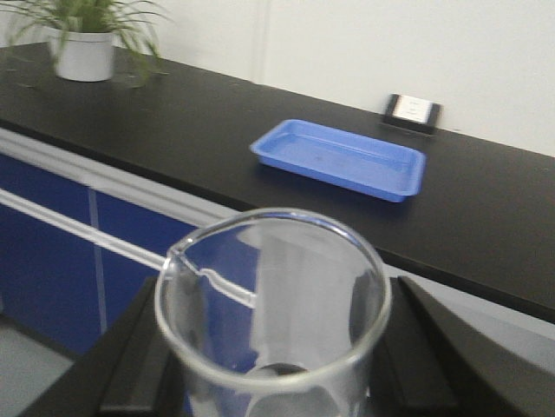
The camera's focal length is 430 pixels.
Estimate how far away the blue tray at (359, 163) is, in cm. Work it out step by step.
Physical span ≈ 33.7 cm
Edge pixels: (261, 137), (421, 180)
Span in pixels = sqrt((421 - 261)^2 + (180 - 137)^2) = 166 px
Depth = focal length * physical span / span in pixels = 430 * 33.7 / 166 = 87.3 cm
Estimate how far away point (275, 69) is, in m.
1.408
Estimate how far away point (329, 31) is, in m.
1.294
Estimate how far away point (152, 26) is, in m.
1.501
